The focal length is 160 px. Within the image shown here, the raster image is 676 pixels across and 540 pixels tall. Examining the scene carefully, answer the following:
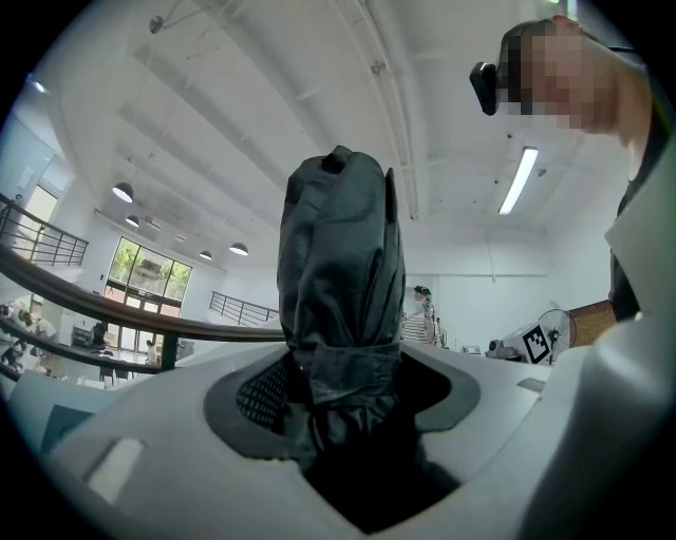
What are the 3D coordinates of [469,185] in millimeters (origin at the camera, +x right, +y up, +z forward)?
(2285, 1445, 2183)

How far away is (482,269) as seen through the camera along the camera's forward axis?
94.13 inches

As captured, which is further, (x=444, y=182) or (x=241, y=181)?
(x=241, y=181)

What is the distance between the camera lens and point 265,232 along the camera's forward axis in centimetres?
531.4

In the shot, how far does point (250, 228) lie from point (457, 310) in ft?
20.57

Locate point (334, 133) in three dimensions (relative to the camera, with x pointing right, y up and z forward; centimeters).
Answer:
(-9.7, 211.4, 209.3)

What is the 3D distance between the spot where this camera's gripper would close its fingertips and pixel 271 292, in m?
5.14

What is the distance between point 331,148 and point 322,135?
0.27 metres

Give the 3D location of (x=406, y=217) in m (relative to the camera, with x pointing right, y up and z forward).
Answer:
(1.517, 1.127, 3.446)

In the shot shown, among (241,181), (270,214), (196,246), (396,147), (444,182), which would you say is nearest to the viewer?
(396,147)

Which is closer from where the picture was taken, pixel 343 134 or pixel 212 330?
pixel 212 330

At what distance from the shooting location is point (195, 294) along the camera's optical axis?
545.8 centimetres

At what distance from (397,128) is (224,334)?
2.78 m

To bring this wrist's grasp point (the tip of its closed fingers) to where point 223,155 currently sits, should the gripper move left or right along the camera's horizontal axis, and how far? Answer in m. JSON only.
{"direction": "left", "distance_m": 2.523}

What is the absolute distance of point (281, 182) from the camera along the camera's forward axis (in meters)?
3.32

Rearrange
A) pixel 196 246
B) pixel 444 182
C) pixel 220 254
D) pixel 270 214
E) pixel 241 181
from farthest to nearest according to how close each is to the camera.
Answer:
pixel 220 254 → pixel 196 246 → pixel 270 214 → pixel 241 181 → pixel 444 182

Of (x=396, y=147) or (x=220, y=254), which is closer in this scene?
(x=396, y=147)

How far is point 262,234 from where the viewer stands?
215.15 inches

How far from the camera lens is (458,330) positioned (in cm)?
228.0

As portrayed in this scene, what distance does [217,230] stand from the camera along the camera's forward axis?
204.45 inches

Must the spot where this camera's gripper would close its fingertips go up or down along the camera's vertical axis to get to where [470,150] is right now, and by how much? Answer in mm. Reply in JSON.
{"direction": "up", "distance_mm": 1780}

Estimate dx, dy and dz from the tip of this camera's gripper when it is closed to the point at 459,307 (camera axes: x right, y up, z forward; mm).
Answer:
(2125, -683, 2301)

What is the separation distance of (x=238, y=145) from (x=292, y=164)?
3.771ft

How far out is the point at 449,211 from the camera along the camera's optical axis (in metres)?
2.93

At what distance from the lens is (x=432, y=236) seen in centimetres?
306.9

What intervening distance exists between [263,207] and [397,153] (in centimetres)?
372.4

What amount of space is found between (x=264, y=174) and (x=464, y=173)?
12.860ft
